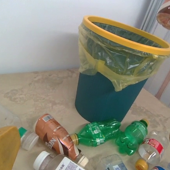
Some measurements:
Q: What is the fingertip distance to the bin at pixel (105, 96) in inches? Tell me briefly.
A: 13.8 inches in a straight line.
Q: If the hand keeps moving straight where it points, how far until the fingertips are level with the copper-brown bottle at pixel (53, 133) in inches? Tell me briefly.
A: 7.9 inches from the fingertips.
Q: Along the tool's up/down axis, how far is the copper-brown bottle at pixel (53, 133) from the gripper's pointing line in inches? Tell me briefly.
A: Looks like 8.6 inches down.
Q: For the copper-brown bottle at pixel (53, 133), what's the left/right correction for the gripper in inches? Tell me briefly.
A: That's 3.9 inches left.
